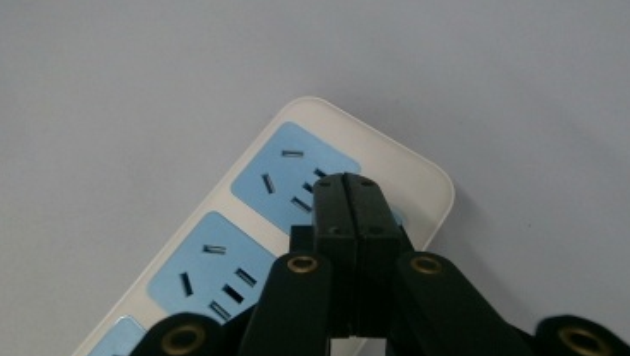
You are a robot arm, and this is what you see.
- is the spot at pixel <454, 136> nearer to camera compared to the spot at pixel <273, 255>
- No.
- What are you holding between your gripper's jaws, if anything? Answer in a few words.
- Nothing, the jaws are empty.
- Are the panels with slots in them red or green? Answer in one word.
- Blue
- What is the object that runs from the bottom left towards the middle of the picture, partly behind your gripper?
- It is a power strip.
- in the picture how much farther away the power strip at <285, 202> is than the spot at pixel <401, 281>
- 6.0 centimeters.
